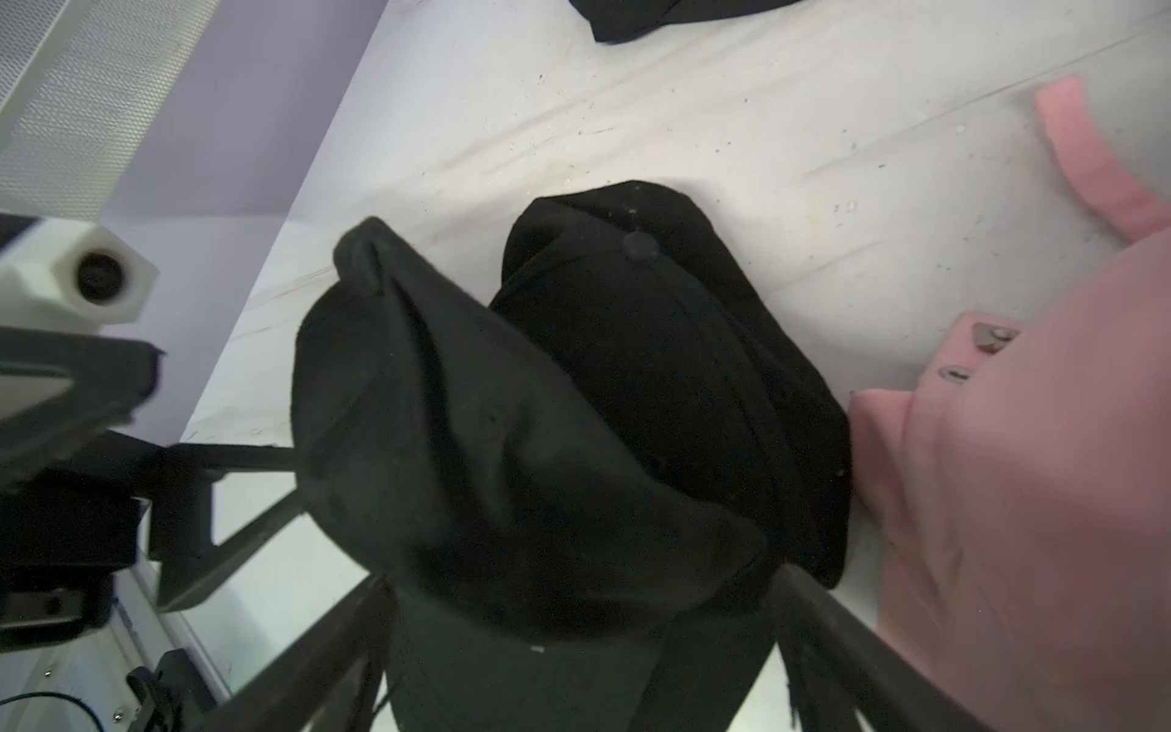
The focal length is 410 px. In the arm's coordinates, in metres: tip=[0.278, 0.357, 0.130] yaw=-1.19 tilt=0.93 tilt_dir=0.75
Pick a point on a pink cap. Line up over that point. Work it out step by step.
Pink cap: at (1013, 481)
Spot straight below the gripper: (686, 565)
Error right in the image ≈ 0.097 m
Error up in the image ≈ 0.024 m
Image right, in the arm's axes = (cos(yaw), sin(yaw)) = (cos(-1.19), sin(-1.19)) = (0.372, -0.928)
Image up, in the arm's axes = (-sin(yaw), cos(yaw)) = (0.928, 0.372)
Move = error right * image right + error up * image up = 0.097 * (0.372, -0.928) + 0.024 * (0.928, 0.372) = (0.058, -0.081) m
New position = tip + move = (0.278, 0.357) + (0.058, -0.081) = (0.336, 0.276) m
Distance to move = sqrt(0.058^2 + (-0.081)^2) = 0.100 m
Lined up already (within 0.02 m)? 0.100 >= 0.02, so no
